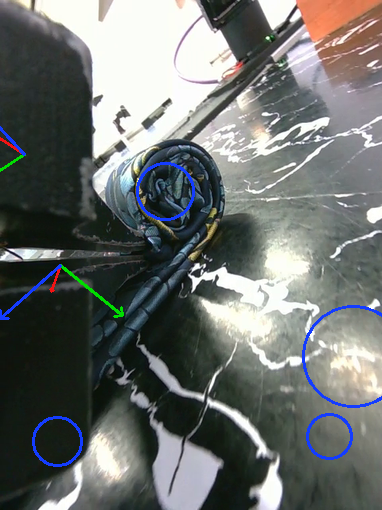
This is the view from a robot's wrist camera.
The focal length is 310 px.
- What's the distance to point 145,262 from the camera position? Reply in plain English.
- Estimated at 13.1cm.
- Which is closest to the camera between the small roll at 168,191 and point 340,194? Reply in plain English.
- The closer one is point 340,194.
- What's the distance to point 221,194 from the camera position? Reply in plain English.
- 14.0cm.
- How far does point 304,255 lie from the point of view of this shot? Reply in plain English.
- The camera is 9.0cm from point 304,255.
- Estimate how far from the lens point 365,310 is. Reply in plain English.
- The camera is 6.5cm from point 365,310.
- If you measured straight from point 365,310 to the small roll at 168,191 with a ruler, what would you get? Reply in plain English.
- approx 8.9cm
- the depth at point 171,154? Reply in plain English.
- The camera is 13.0cm from point 171,154.
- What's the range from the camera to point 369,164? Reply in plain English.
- That's 10.2cm.
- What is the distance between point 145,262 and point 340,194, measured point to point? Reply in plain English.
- The distance is about 7.7cm.
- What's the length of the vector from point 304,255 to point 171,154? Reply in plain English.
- I get 7.1cm.
